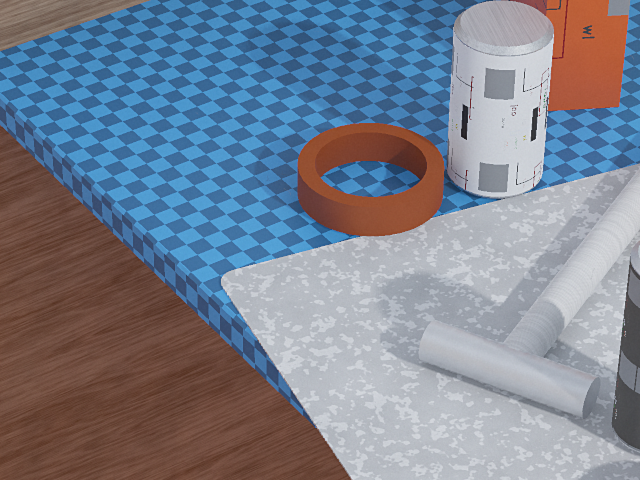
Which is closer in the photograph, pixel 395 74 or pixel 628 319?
pixel 628 319

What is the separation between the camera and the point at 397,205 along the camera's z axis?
1.584 meters

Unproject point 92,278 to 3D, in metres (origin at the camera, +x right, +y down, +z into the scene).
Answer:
(-0.185, 0.031, 1.951)

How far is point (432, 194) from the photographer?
5.254ft

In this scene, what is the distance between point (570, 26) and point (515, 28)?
4.43 inches

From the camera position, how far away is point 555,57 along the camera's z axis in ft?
5.552

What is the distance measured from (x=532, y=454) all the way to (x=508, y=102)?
0.267m

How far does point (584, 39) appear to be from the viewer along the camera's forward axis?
1.686 m

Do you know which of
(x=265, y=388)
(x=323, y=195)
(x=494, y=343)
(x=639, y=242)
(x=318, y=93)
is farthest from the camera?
(x=265, y=388)

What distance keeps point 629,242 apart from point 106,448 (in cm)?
64.7

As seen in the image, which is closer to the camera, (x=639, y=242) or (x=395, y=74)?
(x=639, y=242)

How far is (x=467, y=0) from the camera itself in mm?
1841

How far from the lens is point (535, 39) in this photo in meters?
1.566

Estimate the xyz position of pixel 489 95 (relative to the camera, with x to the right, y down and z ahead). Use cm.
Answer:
(11.1, -9.5, 157.8)

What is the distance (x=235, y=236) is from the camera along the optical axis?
5.237ft

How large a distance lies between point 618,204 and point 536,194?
0.071 m

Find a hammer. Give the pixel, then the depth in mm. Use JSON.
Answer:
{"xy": [543, 323], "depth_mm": 1485}

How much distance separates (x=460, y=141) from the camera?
1614mm
